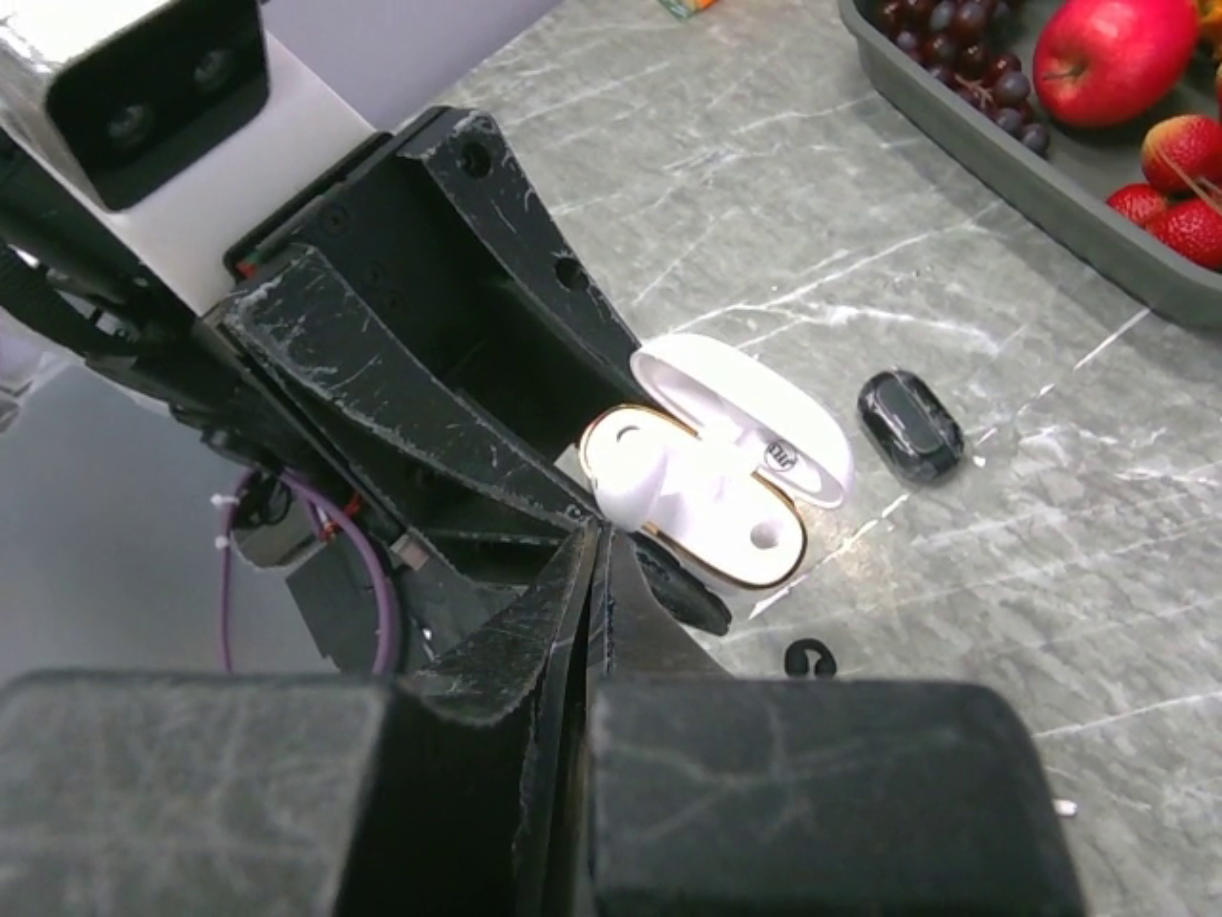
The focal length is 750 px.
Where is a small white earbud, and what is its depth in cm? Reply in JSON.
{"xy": [631, 486], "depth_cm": 14.6}
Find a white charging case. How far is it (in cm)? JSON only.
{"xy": [707, 476], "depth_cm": 15.9}
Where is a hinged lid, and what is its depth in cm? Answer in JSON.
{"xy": [728, 396], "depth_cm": 15.1}
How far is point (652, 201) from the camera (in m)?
0.535
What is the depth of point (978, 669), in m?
0.375
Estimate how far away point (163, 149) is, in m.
0.142
